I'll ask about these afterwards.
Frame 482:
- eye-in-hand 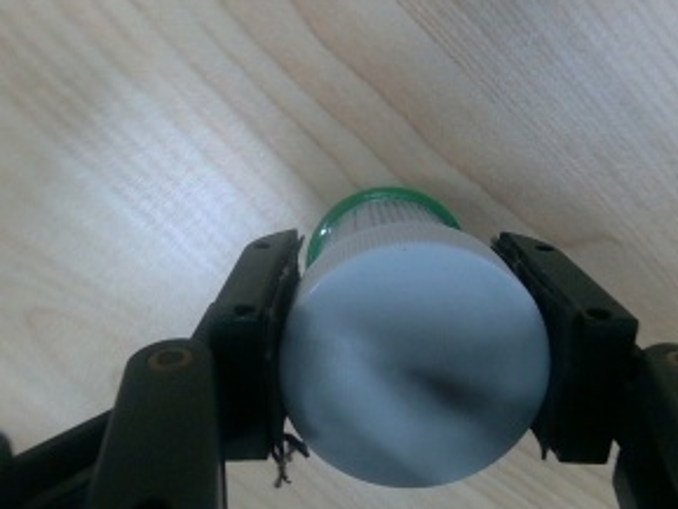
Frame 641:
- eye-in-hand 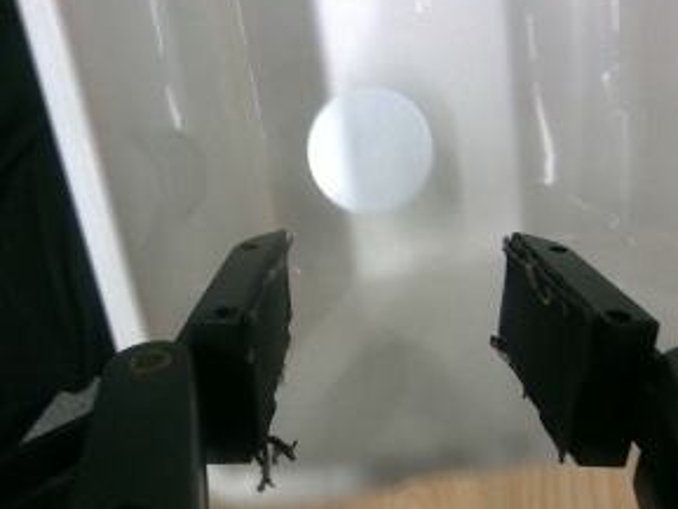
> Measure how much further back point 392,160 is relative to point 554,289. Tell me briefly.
By about 13.3 cm.
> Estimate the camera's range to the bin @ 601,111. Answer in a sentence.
The depth is 21.1 cm.
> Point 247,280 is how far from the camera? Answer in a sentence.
It's roughly 8.7 cm from the lens.
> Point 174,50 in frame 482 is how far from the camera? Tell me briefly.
About 12.6 cm.
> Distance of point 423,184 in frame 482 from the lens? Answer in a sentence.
The camera is 13.7 cm from point 423,184 in frame 482.
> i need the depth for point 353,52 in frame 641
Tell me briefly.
20.8 cm or so.
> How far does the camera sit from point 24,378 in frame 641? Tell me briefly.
Roughly 29.5 cm.
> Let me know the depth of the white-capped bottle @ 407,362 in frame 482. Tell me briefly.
Close to 7.6 cm.
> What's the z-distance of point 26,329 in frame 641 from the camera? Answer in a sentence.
The camera is 28.5 cm from point 26,329 in frame 641.
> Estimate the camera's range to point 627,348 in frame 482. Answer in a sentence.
It's 7.4 cm away.
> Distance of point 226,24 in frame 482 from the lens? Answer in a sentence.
I'd say 12.5 cm.
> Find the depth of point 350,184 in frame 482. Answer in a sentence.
It's about 13.7 cm away.
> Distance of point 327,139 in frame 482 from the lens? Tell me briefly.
13.3 cm, roughly.
